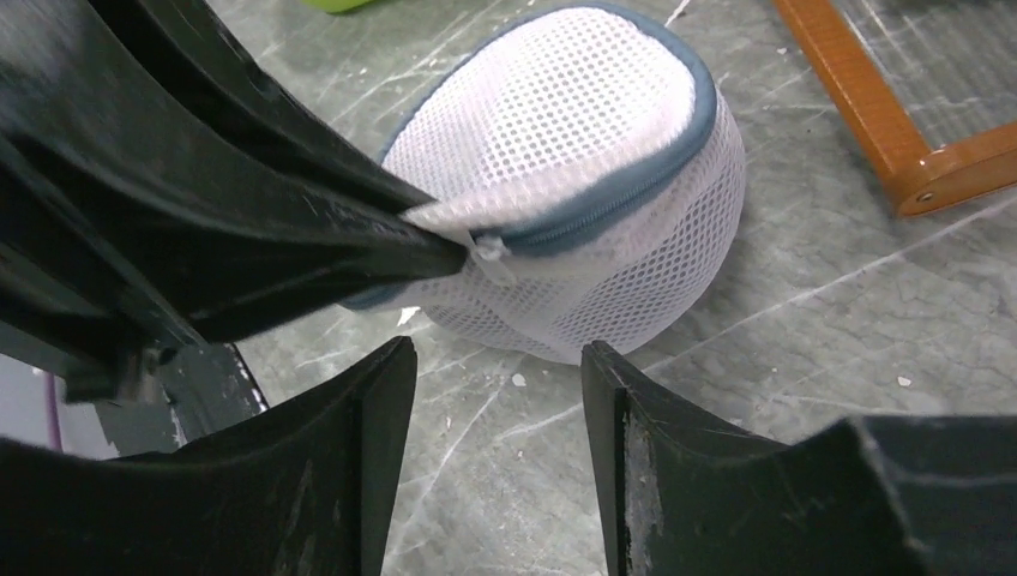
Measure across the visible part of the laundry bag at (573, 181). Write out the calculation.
True span ~ 14.6 cm
Endpoints: (396, 135), (737, 224)
Span in pixels = sqrt((737 - 396)**2 + (224 - 135)**2) = 352 px
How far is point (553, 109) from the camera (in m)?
0.187
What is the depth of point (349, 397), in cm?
9.5
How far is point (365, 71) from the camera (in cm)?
41.2
